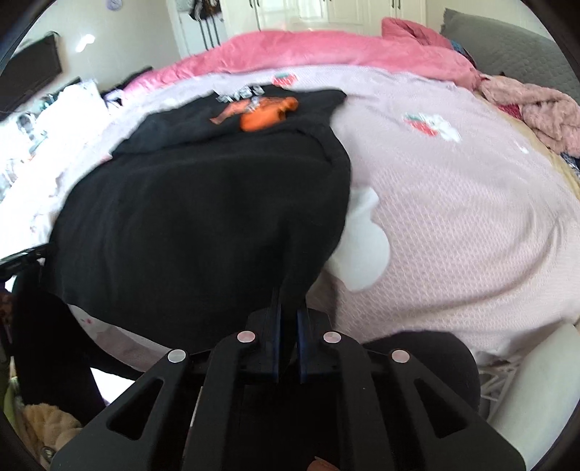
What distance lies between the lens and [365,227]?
0.145 m

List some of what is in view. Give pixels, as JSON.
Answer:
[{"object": "pale pink fluffy cloth", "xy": [544, 112]}]

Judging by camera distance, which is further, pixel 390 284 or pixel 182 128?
pixel 182 128

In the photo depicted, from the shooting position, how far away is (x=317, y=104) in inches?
10.69

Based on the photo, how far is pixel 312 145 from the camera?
0.202 meters

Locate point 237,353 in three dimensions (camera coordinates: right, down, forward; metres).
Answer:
(-0.017, 0.038, 0.065)

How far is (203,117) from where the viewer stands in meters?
0.302

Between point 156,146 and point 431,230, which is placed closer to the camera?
point 431,230

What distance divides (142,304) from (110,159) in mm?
309

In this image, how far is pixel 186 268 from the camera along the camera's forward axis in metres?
0.142

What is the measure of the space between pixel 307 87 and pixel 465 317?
43.8 cm

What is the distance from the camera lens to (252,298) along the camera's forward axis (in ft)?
0.425

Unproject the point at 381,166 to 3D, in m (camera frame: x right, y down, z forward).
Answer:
(0.079, -0.061, 0.171)

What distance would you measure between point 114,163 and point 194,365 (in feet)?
1.167

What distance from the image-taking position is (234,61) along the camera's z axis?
1.719 ft

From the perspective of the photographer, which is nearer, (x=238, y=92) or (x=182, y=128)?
(x=182, y=128)

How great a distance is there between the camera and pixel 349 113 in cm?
27.2

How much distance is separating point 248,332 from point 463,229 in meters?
0.162
